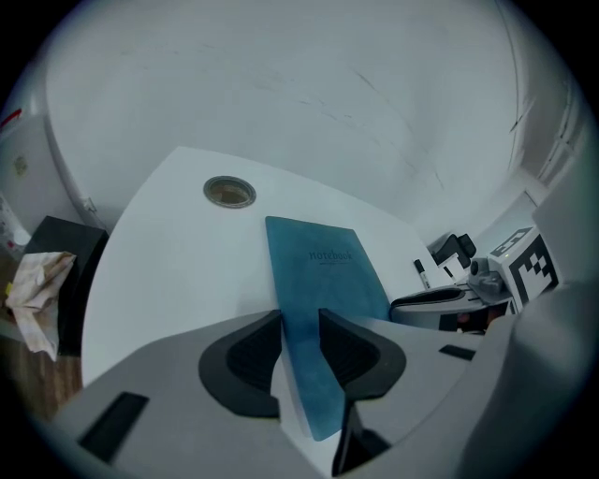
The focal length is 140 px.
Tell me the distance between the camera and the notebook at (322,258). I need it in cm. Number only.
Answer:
15.7
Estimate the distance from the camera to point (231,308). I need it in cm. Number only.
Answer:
9.6
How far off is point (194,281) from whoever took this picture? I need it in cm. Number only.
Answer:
9.4
